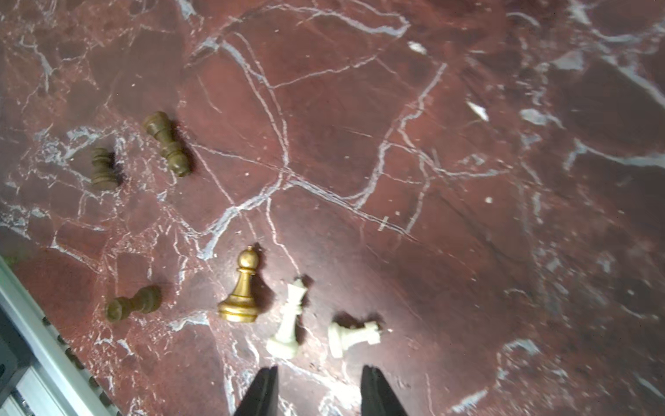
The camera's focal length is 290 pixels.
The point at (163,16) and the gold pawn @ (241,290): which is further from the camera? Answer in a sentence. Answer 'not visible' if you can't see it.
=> Comparing the point at (163,16) with the gold pawn @ (241,290), the object at greater depth is the point at (163,16).
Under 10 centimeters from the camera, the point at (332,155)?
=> no
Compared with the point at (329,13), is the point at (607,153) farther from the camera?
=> no
